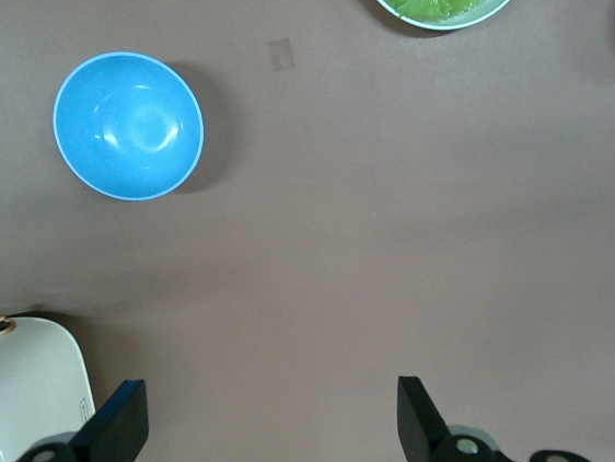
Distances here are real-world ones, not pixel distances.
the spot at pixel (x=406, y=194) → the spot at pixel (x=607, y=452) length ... 50.5 cm.
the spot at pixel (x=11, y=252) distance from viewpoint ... 45.6 cm.
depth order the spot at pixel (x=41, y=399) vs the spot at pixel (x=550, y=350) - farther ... The spot at pixel (x=550, y=350).
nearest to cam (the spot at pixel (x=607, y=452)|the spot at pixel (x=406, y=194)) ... The spot at pixel (x=406, y=194).
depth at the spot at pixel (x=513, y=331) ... 55.3 cm.
